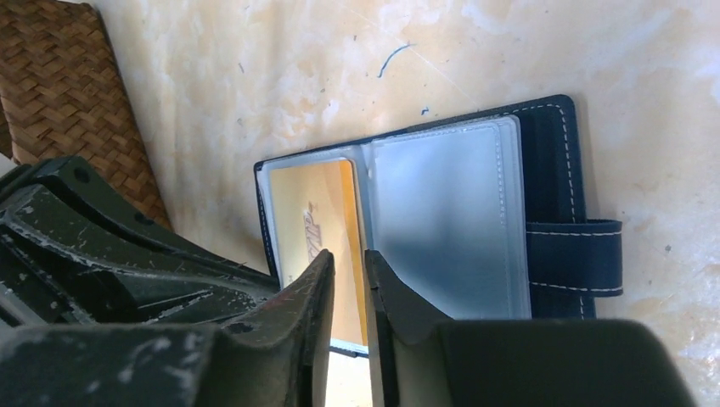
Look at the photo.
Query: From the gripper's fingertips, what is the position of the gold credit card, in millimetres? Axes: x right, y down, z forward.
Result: [-19, -29, 27]
